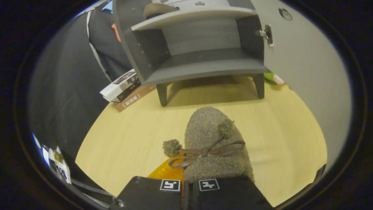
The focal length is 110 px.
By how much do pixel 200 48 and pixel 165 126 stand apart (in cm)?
44.7

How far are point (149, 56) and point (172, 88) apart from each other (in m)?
0.208

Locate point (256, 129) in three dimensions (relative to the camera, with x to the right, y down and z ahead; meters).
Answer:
(0.177, 0.070, 0.231)

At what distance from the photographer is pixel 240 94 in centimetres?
35.6

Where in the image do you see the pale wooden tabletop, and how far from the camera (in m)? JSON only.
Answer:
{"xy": [127, 136], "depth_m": 0.315}

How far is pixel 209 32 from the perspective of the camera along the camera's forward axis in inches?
15.55

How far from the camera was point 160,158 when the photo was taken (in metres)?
0.230

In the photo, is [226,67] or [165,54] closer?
[226,67]

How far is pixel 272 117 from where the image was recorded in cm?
23.9

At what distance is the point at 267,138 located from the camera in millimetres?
198

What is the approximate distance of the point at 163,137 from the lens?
288 millimetres

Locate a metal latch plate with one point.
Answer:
(268, 35)

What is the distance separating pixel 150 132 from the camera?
0.311 metres

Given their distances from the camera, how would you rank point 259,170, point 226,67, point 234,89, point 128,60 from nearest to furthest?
point 259,170 → point 226,67 → point 234,89 → point 128,60

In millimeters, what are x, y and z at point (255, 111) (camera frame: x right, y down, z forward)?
(206, 22, 278)

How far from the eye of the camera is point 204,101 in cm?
37.3

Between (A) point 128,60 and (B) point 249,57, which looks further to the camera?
(A) point 128,60

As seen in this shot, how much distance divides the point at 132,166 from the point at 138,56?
35.2 centimetres

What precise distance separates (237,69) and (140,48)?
291mm
